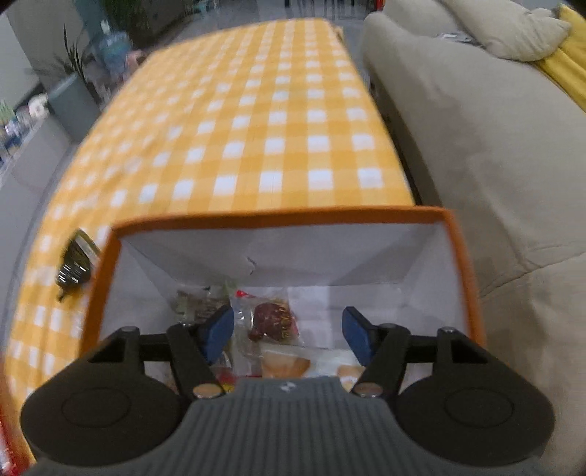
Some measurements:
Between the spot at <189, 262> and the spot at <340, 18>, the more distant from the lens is the spot at <340, 18>.
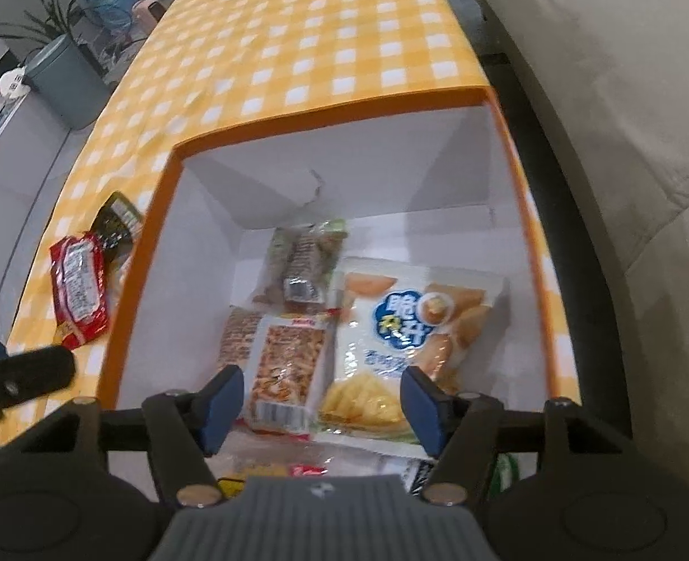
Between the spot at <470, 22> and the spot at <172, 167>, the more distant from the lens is the spot at <470, 22>.
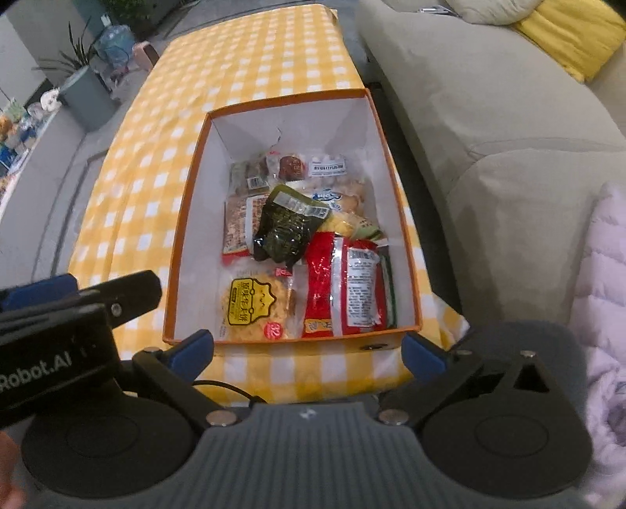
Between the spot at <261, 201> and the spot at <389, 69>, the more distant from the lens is the spot at <389, 69>.
